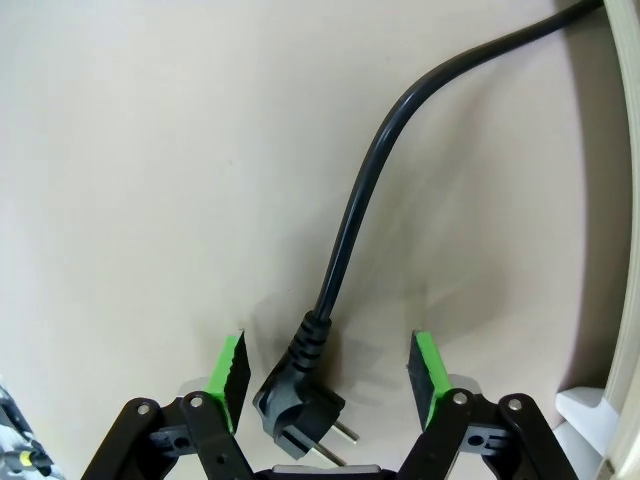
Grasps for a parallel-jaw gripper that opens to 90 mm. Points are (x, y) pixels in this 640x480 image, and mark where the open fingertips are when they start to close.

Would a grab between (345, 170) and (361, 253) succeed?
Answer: No

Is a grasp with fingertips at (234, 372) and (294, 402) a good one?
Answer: No

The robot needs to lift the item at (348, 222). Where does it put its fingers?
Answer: [[314, 201], [386, 236]]

